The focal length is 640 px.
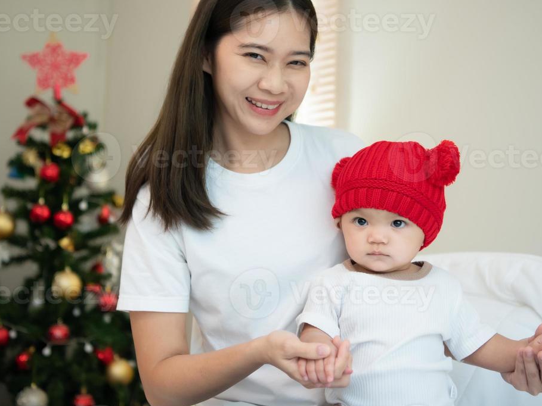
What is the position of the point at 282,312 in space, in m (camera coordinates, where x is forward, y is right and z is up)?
(1.29, 0.02, -0.22)

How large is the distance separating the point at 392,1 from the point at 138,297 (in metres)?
1.69

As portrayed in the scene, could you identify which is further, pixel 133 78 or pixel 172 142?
pixel 133 78

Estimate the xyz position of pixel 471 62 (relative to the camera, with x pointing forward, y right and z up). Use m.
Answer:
(2.15, 0.69, 0.48)

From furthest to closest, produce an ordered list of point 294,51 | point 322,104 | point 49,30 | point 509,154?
point 49,30 → point 322,104 → point 509,154 → point 294,51

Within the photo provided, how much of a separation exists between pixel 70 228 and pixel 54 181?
0.21 m

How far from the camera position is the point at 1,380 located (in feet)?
9.18

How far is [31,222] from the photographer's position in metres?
2.83

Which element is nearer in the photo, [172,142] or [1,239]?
[172,142]

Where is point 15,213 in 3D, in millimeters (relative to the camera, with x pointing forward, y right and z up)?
(2841, -1112, -44)

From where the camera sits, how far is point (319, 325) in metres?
1.13

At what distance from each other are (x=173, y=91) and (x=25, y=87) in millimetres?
2572

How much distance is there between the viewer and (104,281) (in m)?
2.93

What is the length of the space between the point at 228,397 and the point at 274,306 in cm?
21

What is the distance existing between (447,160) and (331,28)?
166cm

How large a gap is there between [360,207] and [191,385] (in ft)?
1.46

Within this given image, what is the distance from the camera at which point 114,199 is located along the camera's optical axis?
3.03 meters

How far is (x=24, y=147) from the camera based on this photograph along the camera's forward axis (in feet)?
10.1

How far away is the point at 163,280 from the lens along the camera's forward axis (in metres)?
1.28

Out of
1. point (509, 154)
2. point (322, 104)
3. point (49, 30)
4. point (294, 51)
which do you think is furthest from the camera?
point (49, 30)

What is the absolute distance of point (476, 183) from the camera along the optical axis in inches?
83.5

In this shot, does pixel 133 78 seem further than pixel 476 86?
Yes

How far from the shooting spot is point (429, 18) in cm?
230
